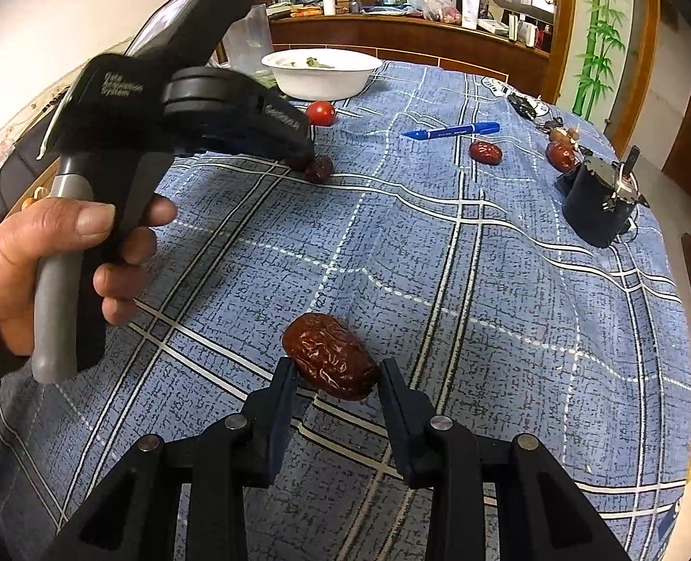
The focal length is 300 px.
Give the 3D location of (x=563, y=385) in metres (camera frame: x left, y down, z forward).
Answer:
(-0.115, 0.054, 0.116)

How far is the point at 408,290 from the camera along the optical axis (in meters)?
0.16

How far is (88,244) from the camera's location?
3.13 inches

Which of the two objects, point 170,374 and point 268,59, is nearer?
point 170,374

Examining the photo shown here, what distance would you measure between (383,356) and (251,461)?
86 millimetres

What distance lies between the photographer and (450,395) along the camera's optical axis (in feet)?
0.40

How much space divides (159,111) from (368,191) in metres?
0.16

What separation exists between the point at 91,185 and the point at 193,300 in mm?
95

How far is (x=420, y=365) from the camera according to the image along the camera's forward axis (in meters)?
0.13

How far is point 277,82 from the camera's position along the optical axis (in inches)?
12.19

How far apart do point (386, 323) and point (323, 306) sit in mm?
34

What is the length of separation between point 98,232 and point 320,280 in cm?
11.6

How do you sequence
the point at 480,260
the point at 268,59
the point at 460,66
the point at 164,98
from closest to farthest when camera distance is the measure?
the point at 164,98, the point at 480,260, the point at 268,59, the point at 460,66

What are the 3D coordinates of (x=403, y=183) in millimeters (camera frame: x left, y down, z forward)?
(-44, -73, 212)

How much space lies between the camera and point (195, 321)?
0.492 ft

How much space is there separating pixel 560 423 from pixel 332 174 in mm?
226

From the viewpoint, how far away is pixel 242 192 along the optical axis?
0.21m

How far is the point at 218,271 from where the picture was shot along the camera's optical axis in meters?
0.17

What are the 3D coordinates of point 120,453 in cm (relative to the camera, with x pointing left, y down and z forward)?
(11.8, 9.1, 10.1)

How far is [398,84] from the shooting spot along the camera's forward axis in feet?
1.16

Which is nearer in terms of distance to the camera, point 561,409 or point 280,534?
point 280,534

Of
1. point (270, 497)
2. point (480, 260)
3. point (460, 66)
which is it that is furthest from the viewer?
point (460, 66)

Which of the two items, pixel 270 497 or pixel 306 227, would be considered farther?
pixel 306 227
